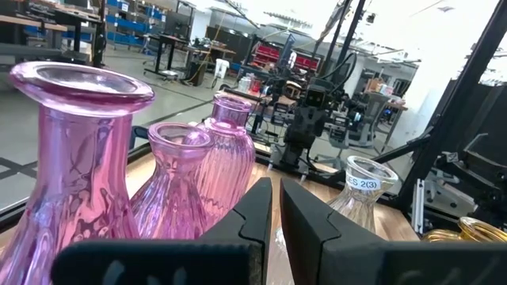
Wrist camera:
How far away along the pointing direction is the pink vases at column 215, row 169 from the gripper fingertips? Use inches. 3.0 in.
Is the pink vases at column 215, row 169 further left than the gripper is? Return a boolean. True
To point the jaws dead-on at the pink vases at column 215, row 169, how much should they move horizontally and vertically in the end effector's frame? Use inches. 1.6 in to the left; 1.1 in down.
